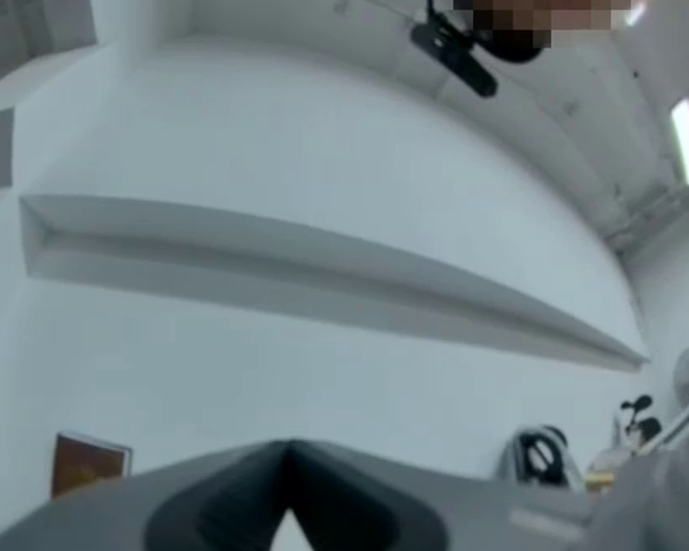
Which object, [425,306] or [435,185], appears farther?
[435,185]

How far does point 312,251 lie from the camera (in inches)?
24.70

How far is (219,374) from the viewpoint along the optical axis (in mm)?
462

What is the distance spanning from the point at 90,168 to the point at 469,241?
1.076m

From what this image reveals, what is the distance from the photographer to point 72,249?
43.5 cm

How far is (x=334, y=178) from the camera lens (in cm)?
67.8

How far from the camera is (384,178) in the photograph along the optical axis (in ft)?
2.542

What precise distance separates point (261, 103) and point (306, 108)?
0.165 m

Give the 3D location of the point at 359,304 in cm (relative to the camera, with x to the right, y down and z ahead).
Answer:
(4.3, 8.0, 70.2)

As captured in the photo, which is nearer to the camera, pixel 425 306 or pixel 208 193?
pixel 208 193

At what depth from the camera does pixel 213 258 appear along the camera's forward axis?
59.4 cm

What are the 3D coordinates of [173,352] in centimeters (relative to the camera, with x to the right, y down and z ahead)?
(-36.7, 16.2, 44.0)

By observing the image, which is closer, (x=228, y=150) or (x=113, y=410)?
(x=113, y=410)

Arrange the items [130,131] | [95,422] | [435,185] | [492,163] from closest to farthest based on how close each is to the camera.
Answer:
[95,422] < [130,131] < [435,185] < [492,163]

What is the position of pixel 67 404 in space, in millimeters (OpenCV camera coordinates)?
(-571, 255, 276)

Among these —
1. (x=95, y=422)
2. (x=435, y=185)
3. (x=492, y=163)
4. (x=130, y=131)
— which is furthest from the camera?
(x=492, y=163)

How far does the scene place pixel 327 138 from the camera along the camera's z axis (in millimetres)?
788

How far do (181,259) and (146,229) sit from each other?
11.8cm

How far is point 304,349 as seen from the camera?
57.2cm

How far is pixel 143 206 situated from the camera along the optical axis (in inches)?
17.30

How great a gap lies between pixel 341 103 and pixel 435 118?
0.708 meters

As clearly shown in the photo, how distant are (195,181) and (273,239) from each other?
8.98 inches

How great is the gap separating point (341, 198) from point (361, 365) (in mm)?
426
